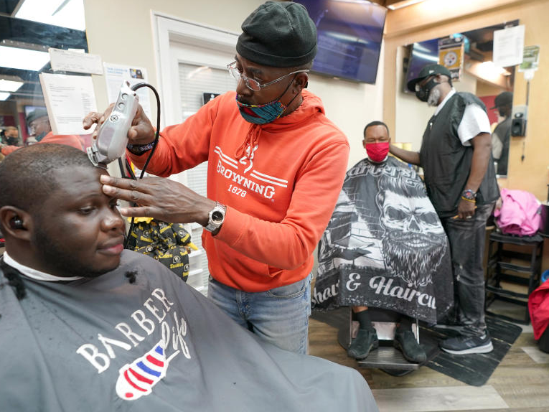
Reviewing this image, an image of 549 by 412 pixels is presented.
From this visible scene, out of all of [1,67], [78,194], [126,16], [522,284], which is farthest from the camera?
[522,284]

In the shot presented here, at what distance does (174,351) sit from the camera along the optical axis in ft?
3.05

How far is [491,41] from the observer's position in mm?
2994

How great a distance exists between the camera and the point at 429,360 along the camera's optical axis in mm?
2003

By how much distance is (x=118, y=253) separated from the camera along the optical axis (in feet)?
2.89

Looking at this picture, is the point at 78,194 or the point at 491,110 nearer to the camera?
the point at 78,194

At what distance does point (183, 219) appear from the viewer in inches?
30.1

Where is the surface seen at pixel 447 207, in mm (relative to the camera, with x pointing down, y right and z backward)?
(7, 1171, -2289)

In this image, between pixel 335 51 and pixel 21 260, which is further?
pixel 335 51

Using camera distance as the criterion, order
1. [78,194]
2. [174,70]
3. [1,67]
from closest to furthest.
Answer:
[78,194] → [1,67] → [174,70]

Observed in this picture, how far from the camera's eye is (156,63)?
2268mm

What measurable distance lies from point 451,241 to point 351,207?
0.74 m

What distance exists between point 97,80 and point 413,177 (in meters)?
2.03

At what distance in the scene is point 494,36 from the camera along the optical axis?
297cm

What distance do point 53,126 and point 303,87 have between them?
59.5 inches

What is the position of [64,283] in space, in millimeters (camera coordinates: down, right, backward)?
(190, -515, -886)

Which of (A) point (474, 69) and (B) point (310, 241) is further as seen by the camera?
(A) point (474, 69)

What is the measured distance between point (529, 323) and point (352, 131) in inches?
90.7

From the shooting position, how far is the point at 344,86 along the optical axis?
11.5 feet

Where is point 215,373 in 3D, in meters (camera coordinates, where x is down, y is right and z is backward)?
(0.44, -0.15, -0.93)

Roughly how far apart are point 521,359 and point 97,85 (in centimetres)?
307

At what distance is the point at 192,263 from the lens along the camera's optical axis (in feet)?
8.21

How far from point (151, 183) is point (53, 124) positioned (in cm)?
148
